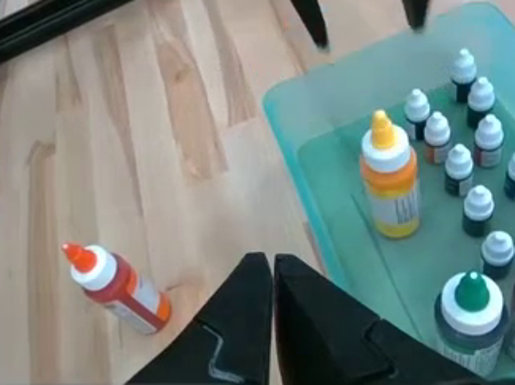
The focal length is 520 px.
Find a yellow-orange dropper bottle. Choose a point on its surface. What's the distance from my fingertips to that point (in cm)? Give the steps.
Where the fingertips would meet: at (280, 281), depth ≈ 10.9 cm
Yellow-orange dropper bottle: at (389, 159), depth ≈ 30.5 cm
Ahead = object depth - fingertip depth = 30.5 - 10.9 = 19.6 cm
Right of the fingertips ≈ 8.3 cm
Down from the fingertips ≈ -3.9 cm
Total distance = √(ahead² + right² + down²) = √(19.6² + 8.3² + (-3.9)²) = 21.6 cm
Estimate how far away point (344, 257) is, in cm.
38.5
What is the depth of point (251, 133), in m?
0.481
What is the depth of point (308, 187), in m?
0.428
